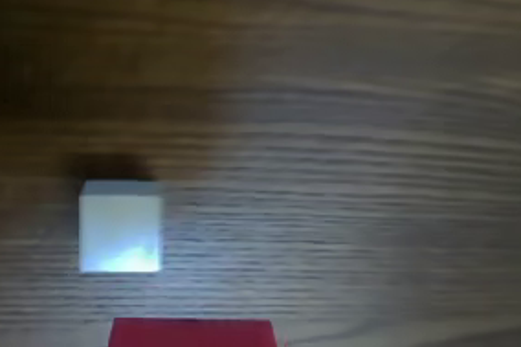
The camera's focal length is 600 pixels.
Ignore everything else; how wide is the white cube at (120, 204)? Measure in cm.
Approximately 3 cm.
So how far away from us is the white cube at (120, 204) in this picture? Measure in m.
Approximately 0.20 m.
